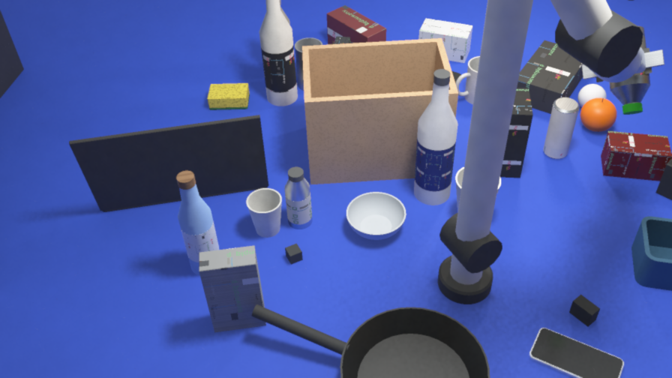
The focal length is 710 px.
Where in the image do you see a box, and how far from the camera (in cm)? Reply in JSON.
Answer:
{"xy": [232, 287], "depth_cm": 118.2}

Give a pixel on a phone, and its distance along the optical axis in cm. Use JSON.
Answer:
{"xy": [574, 357], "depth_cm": 119.2}

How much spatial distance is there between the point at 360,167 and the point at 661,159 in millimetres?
619

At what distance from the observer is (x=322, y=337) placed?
1185 mm

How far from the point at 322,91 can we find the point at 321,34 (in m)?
0.427

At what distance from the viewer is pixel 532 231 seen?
141.1 centimetres

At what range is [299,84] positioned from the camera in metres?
1.774

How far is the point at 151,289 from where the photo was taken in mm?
1336

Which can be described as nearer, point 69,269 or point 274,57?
point 69,269

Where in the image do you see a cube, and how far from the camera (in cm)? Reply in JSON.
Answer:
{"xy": [293, 253], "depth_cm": 135.5}

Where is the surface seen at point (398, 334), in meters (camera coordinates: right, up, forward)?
(0.109, -0.255, 1.240)

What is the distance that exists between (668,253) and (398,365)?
58.0 centimetres

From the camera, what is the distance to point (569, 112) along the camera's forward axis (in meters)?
1.471

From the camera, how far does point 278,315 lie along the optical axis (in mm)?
1201

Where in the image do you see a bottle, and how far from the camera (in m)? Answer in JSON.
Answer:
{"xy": [298, 199], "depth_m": 1.376}

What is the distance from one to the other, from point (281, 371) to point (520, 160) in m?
0.668

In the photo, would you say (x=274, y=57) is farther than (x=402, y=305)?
Yes

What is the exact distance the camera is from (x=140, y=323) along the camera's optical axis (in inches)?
50.39

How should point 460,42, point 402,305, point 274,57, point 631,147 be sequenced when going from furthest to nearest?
point 460,42
point 274,57
point 631,147
point 402,305

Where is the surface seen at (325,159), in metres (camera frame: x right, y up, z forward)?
(-0.023, 0.062, 1.481)

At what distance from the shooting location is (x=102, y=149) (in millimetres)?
1332
